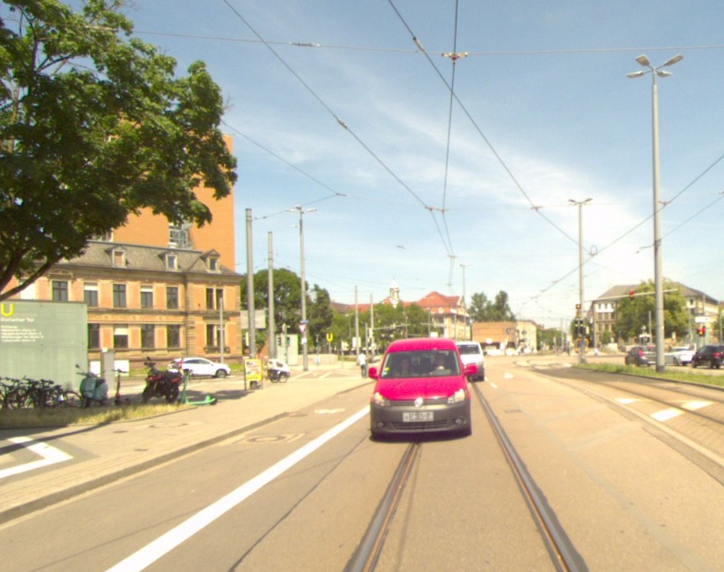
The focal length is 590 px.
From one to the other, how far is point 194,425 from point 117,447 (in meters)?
3.41

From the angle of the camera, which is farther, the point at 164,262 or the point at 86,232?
the point at 164,262

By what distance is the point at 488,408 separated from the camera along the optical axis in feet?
51.4

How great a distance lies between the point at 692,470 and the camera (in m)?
6.70

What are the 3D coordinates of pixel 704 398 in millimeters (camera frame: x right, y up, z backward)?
(9822, -3171, -15012)

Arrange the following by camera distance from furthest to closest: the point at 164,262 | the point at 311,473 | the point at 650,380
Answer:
the point at 164,262
the point at 650,380
the point at 311,473

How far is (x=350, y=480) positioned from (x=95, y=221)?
11.6 m

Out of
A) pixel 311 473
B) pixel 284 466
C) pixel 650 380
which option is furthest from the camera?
pixel 650 380

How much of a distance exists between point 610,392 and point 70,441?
1504 cm

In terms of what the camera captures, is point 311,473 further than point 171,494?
Yes

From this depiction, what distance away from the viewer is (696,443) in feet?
27.9

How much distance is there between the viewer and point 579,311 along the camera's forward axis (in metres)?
41.2

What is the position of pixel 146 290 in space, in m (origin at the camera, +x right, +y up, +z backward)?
(-21.86, -1.07, -68.72)

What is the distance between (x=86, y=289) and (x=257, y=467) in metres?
61.8

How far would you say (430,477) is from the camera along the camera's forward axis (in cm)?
747

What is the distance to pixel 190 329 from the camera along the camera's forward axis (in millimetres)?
69948

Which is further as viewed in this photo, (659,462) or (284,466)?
(284,466)

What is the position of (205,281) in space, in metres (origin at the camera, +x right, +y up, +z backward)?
(-16.57, 0.04, -71.32)

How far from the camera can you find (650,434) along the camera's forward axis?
31.2 ft

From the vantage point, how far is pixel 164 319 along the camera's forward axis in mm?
69032

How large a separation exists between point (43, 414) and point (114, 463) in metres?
9.98

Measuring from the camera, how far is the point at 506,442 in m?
9.86

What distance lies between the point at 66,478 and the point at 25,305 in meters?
22.4
